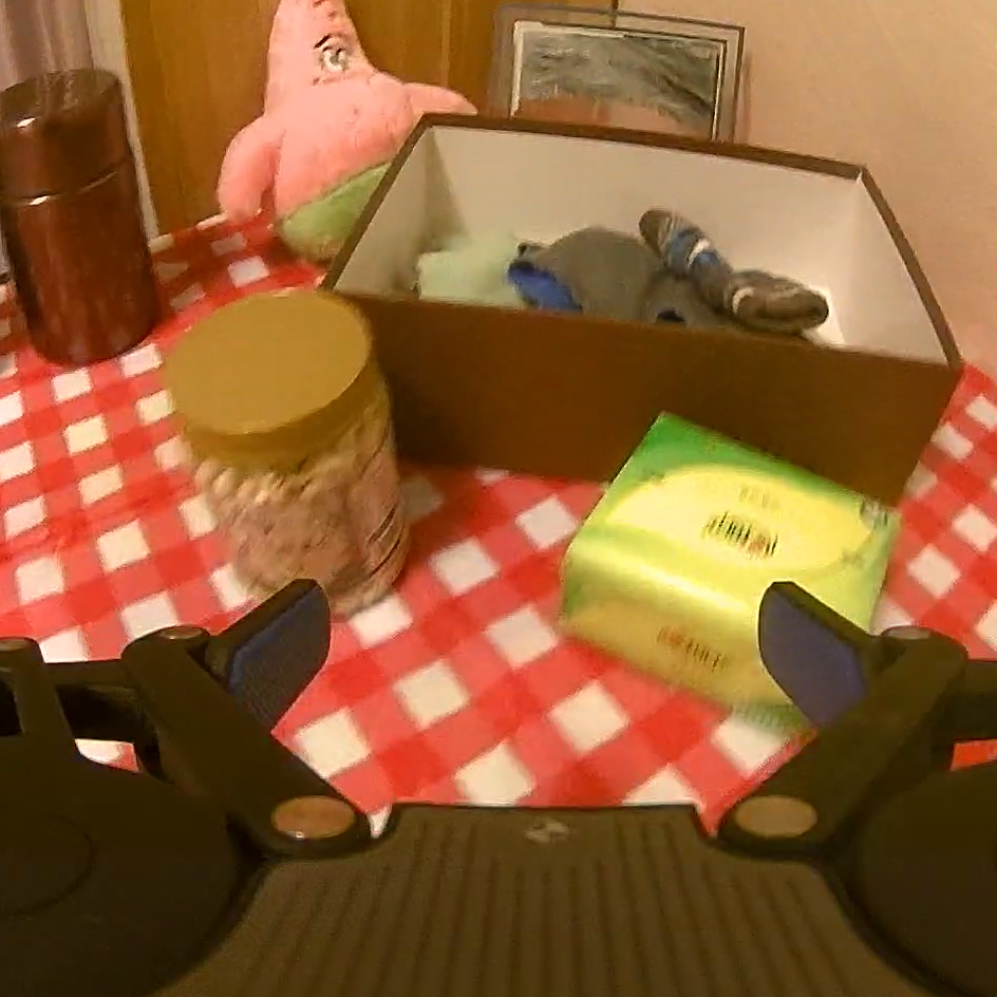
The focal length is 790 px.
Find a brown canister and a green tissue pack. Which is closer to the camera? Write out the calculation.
Brown canister: at (57, 148), depth ≈ 41.3 cm
Green tissue pack: at (702, 521), depth ≈ 33.4 cm
Compare the depths: 33.4 < 41.3
Closer to the camera: green tissue pack
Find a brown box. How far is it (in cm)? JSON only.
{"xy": [491, 387], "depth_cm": 41.3}
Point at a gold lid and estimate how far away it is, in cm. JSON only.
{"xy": [268, 377], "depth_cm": 31.3}
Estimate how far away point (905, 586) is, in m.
0.411
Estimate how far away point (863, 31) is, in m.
0.555
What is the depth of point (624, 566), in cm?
32.3
